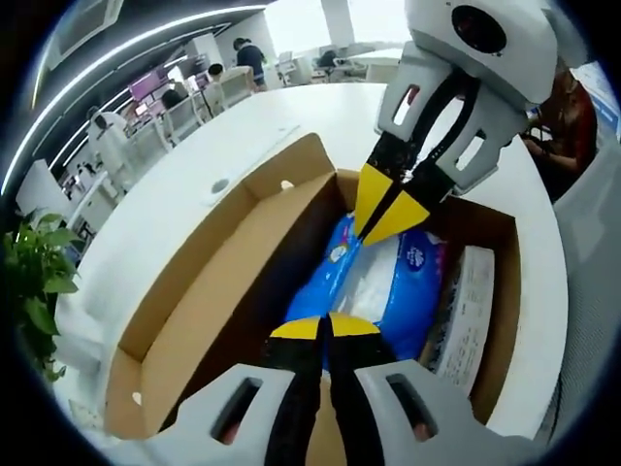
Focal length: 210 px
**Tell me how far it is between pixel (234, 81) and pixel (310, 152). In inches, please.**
112.7

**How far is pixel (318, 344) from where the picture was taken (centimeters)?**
7.9

